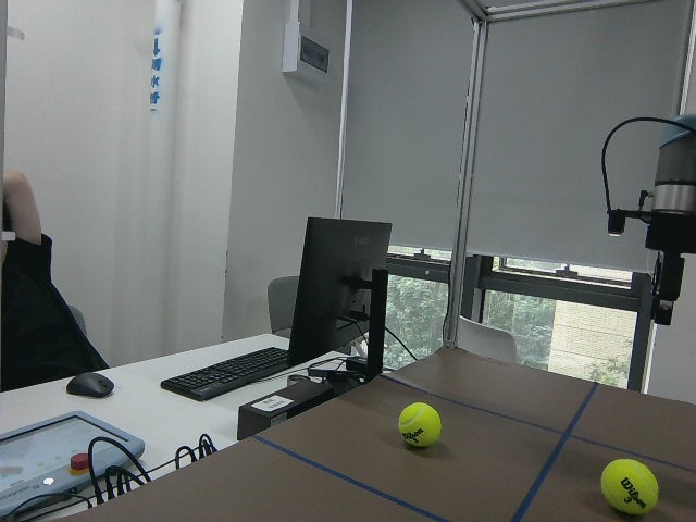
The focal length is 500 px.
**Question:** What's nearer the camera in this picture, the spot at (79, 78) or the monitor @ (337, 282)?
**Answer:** the monitor @ (337, 282)

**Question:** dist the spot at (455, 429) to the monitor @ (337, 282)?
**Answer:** about 0.40 m

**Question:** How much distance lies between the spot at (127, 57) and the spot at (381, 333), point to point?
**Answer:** about 2.03 m

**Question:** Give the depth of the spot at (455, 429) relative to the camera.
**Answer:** about 0.96 m

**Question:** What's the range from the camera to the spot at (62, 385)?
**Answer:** about 1.26 m

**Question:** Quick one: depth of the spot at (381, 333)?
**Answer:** about 1.27 m

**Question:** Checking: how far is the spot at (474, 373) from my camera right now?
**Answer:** about 1.33 m

